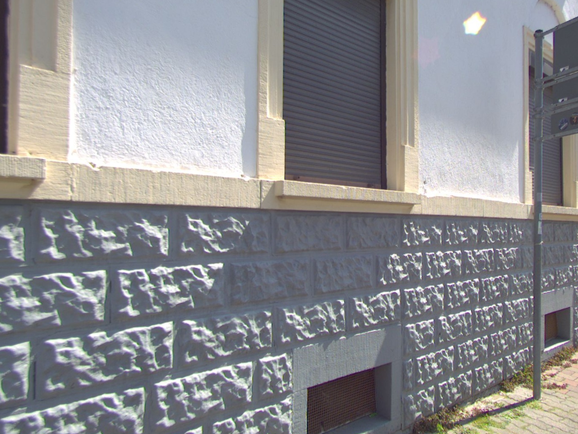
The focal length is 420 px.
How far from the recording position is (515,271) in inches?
146

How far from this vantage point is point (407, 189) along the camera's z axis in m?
2.90

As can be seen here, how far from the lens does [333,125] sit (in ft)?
8.65

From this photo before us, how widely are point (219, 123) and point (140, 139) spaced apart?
1.24 ft

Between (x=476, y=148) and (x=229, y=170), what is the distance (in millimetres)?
2350

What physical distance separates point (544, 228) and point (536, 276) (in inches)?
30.6

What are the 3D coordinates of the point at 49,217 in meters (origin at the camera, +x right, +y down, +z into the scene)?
(-0.87, 0.00, 1.61)

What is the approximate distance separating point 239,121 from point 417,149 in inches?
56.4

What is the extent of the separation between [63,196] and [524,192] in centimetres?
387

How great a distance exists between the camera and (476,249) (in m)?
3.34

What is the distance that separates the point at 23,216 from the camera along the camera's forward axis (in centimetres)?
158

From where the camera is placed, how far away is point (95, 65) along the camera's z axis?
1774 millimetres

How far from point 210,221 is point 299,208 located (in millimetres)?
527

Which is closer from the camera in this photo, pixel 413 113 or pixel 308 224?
pixel 308 224

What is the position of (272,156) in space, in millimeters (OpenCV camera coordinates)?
(-80, -302, 2207)

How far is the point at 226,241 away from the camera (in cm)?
203

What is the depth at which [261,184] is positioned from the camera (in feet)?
7.05

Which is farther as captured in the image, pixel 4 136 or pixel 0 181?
pixel 4 136

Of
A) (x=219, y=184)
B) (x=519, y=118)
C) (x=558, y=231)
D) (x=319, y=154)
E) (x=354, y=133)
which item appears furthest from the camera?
(x=558, y=231)

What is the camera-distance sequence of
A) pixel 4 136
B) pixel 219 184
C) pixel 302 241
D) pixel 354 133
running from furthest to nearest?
pixel 354 133 → pixel 302 241 → pixel 219 184 → pixel 4 136

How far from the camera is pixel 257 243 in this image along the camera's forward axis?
2102mm

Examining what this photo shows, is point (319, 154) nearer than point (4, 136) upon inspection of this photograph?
No

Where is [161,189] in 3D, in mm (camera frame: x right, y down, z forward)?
(-531, -110, 1825)
